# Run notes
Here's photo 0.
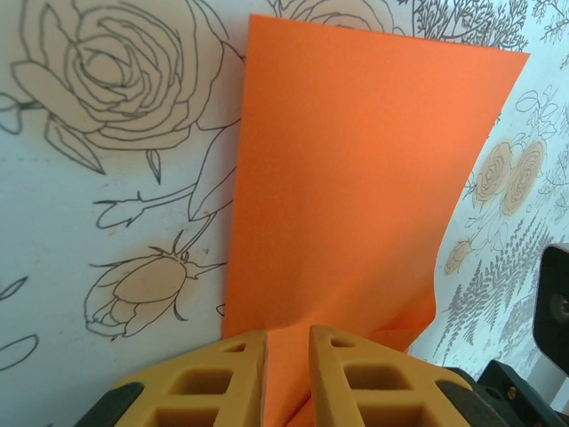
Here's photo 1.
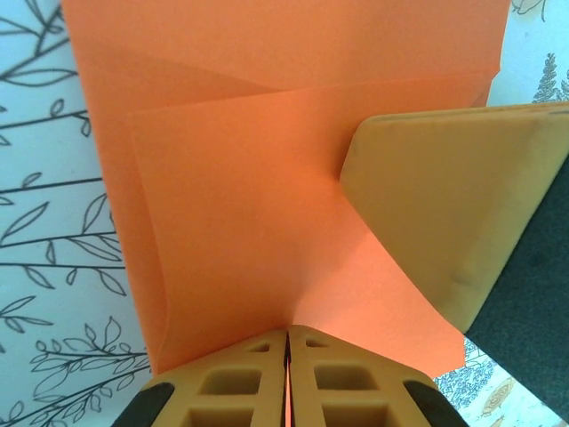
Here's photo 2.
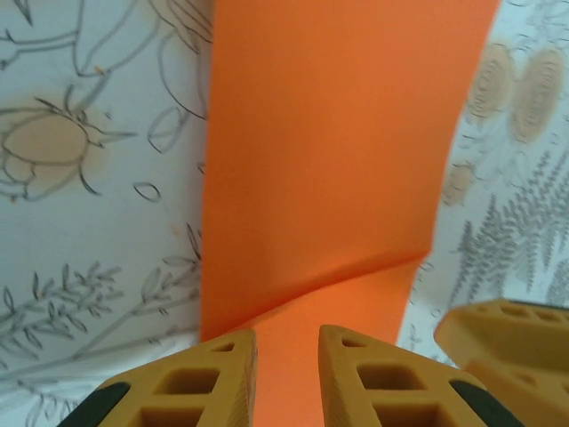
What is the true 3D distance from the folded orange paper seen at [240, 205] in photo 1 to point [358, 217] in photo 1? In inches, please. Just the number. 1.3
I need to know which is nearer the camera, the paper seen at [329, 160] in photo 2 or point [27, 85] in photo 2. point [27, 85] in photo 2
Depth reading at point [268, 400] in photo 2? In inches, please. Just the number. 4.8
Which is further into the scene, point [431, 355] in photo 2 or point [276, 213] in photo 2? point [431, 355] in photo 2
